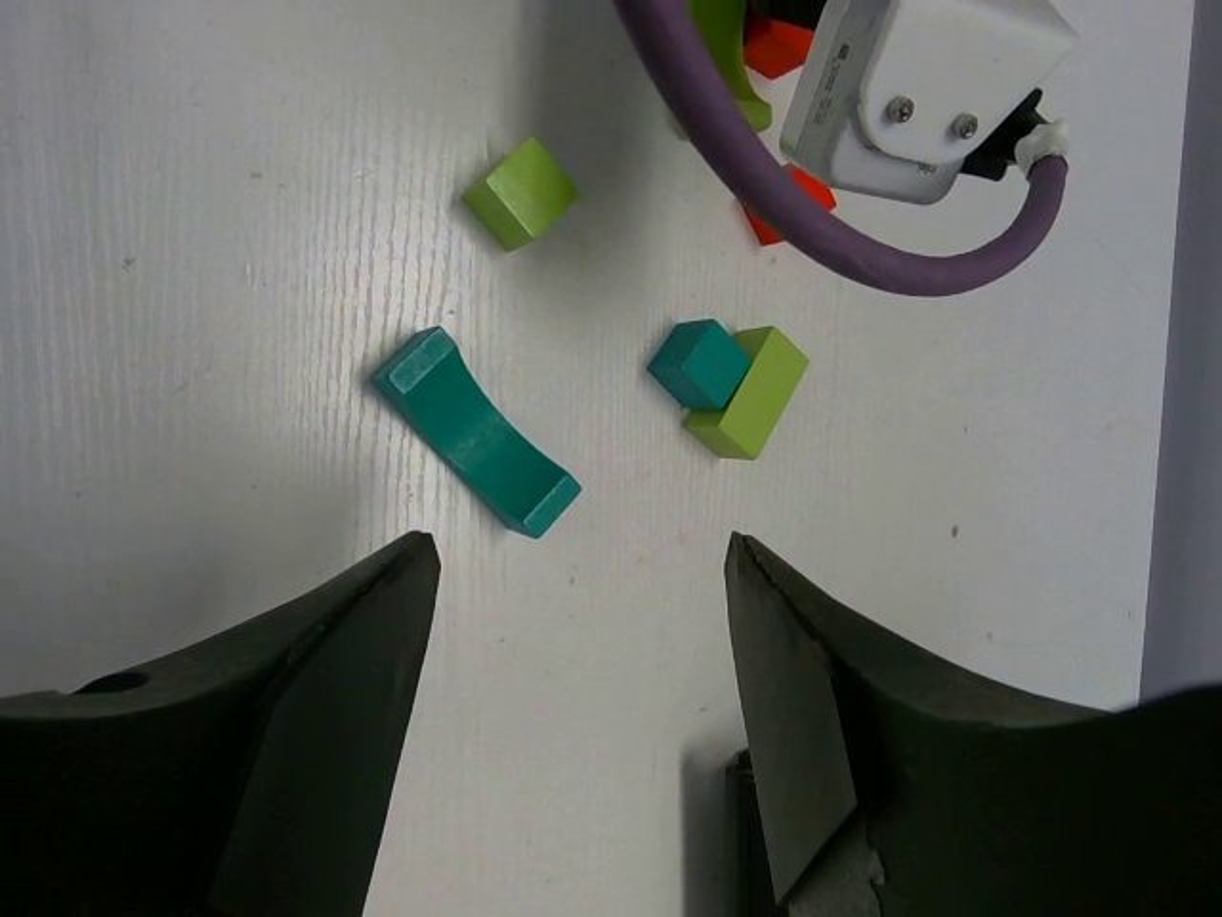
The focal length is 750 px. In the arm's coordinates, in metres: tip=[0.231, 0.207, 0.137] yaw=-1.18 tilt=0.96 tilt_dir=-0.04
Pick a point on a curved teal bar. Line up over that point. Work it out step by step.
Curved teal bar: pixel (478, 430)
Spot straight below the gripper: (408, 502)
Gap right in the image ≈ 0.021 m
Gap up in the image ≈ 0.025 m
Image right, in the arm's axes = (cos(yaw), sin(yaw)) = (cos(-1.18), sin(-1.18)) = (0.381, -0.925)
Image up, in the arm's axes = (-sin(yaw), cos(yaw)) = (0.925, 0.381)
Move = gap right × image right + gap up × image up = 0.021 × (0.381, -0.925) + 0.025 × (0.925, 0.381) = (0.031, -0.010) m
Target = tip + move = (0.231, 0.207) + (0.031, -0.010) = (0.262, 0.197) m
Distance to move = √(0.031² + (-0.010)²) = 0.033 m
Lined up before the move (within 0.02 m)? 0.033 ≥ 0.02, so no
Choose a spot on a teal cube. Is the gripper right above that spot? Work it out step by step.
Teal cube: pixel (697, 363)
Spot straight below the gripper: (408, 502)
Gap right in the image ≈ 0.103 m
Gap up in the image ≈ 0.051 m
Image right, in the arm's axes = (cos(yaw), sin(yaw)) = (cos(-1.18), sin(-1.18)) = (0.381, -0.925)
Image up, in the arm's axes = (-sin(yaw), cos(yaw)) = (0.925, 0.381)
Move = gap right × image right + gap up × image up = 0.103 × (0.381, -0.925) + 0.051 × (0.925, 0.381) = (0.086, -0.076) m
Target = tip + move = (0.231, 0.207) + (0.086, -0.076) = (0.317, 0.131) m
Distance to move = √(0.086² + (-0.076)²) = 0.115 m
Lined up (within 0.02 m)? 0.115 ≥ 0.02, so no
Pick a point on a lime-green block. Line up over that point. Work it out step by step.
Lime-green block: pixel (749, 392)
Spot straight below the gripper: (408, 502)
Gap right in the image ≈ 0.128 m
Gap up in the image ≈ 0.041 m
Image right, in the arm's axes = (cos(yaw), sin(yaw)) = (cos(-1.18), sin(-1.18)) = (0.381, -0.925)
Image up, in the arm's axes = (-sin(yaw), cos(yaw)) = (0.925, 0.381)
Move = gap right × image right + gap up × image up = 0.128 × (0.381, -0.925) + 0.041 × (0.925, 0.381) = (0.087, -0.103) m
Target = tip + move = (0.231, 0.207) + (0.087, -0.103) = (0.318, 0.104) m
Distance to move = √(0.087² + (-0.103)²) = 0.135 m
Lined up before the move (within 0.02 m)? 0.135 ≥ 0.02, so no
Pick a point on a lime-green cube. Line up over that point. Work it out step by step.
Lime-green cube: pixel (520, 191)
Spot straight below the gripper: (408, 502)
Gap right in the image ≈ 0.030 m
Gap up in the image ≈ 0.104 m
Image right, in the arm's axes = (cos(yaw), sin(yaw)) = (cos(-1.18), sin(-1.18)) = (0.381, -0.925)
Image up, in the arm's axes = (-sin(yaw), cos(yaw)) = (0.925, 0.381)
Move = gap right × image right + gap up × image up = 0.030 × (0.381, -0.925) + 0.104 × (0.925, 0.381) = (0.108, 0.012) m
Target = tip + move = (0.231, 0.207) + (0.108, 0.012) = (0.339, 0.219) m
Distance to move = √(0.108² + 0.012²) = 0.109 m
Lined up before the move (within 0.02 m)? 0.109 ≥ 0.02, so no
